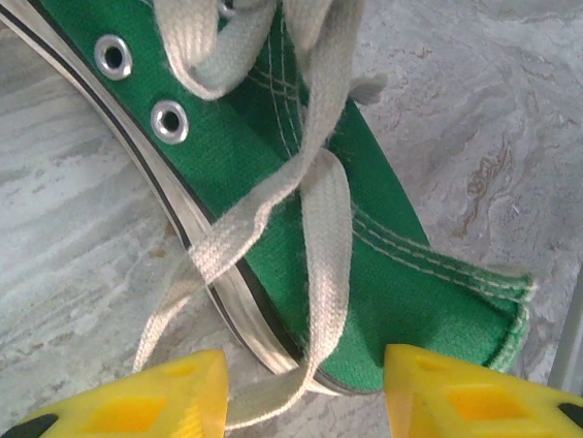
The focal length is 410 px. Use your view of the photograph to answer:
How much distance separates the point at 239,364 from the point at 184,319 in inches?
0.84

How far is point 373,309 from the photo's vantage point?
0.090 meters

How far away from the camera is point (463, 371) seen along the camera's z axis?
0.075 metres

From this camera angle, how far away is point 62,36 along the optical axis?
0.303 feet

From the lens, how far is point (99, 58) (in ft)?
0.276

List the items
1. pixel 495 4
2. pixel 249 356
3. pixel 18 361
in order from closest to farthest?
pixel 18 361, pixel 249 356, pixel 495 4

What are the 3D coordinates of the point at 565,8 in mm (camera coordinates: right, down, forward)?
(201, -154, 291)

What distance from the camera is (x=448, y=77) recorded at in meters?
0.202

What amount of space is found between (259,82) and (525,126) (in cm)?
19.9

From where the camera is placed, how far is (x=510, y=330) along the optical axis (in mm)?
89

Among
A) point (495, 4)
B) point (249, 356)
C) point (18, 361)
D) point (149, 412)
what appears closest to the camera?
point (149, 412)

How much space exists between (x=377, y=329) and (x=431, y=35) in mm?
171

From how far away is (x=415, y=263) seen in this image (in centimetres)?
9.3

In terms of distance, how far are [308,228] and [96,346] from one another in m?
0.065

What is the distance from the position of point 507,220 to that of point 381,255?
13.8cm

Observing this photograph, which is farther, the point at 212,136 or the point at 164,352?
the point at 164,352

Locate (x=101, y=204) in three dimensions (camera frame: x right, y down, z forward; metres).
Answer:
(-0.052, -0.004, 0.112)

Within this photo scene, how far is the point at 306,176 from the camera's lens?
0.275ft

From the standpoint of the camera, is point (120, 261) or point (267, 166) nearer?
point (267, 166)

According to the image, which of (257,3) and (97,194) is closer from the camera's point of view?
(257,3)

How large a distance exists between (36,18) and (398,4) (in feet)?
0.531

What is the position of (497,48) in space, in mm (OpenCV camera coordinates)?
(120, -100, 232)

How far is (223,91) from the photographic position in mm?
82
